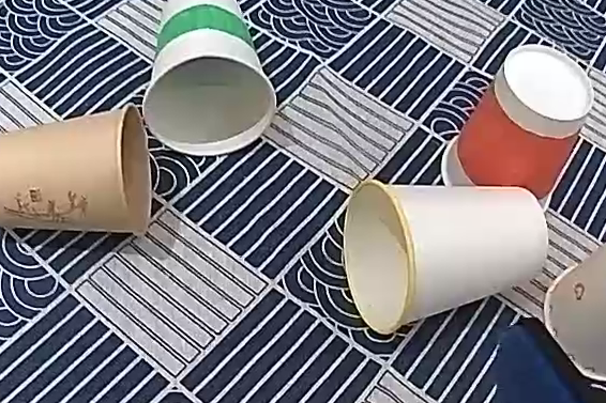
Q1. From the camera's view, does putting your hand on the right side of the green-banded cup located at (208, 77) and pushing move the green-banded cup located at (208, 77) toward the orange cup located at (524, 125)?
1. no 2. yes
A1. 1

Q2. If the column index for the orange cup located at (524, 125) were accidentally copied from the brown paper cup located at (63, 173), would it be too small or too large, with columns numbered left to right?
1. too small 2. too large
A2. 1

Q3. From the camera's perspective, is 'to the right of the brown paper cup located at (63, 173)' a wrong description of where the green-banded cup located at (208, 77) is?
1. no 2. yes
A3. 1

